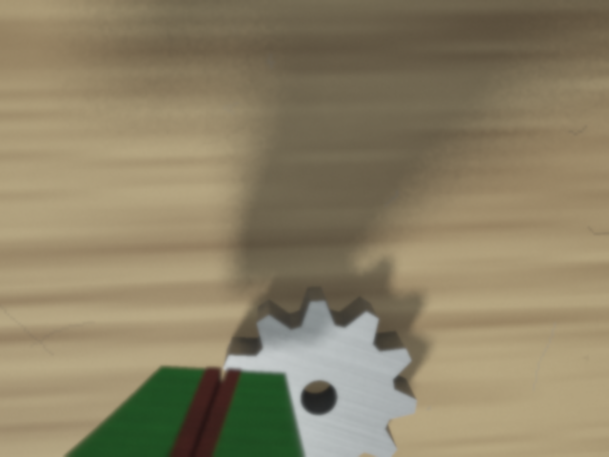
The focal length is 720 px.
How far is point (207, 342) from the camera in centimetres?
13.1

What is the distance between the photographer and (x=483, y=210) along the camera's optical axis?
0.423 ft

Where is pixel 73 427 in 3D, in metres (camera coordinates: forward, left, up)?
(0.132, 0.042, -0.036)

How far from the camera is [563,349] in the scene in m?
0.13

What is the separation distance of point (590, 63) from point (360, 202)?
0.05m

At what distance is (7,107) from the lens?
0.12m

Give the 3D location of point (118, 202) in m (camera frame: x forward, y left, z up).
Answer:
(0.126, 0.032, 0.005)

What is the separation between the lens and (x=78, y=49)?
0.12 meters

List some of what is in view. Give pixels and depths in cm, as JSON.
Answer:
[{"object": "gear", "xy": [337, 362], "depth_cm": 12.2}]

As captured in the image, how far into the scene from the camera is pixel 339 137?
0.412 feet

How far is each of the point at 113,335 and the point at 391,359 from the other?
1.95 inches

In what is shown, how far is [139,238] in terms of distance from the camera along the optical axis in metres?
0.13

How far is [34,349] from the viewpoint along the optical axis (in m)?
0.13

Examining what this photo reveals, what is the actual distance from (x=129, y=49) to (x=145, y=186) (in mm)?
23

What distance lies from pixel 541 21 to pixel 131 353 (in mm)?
94
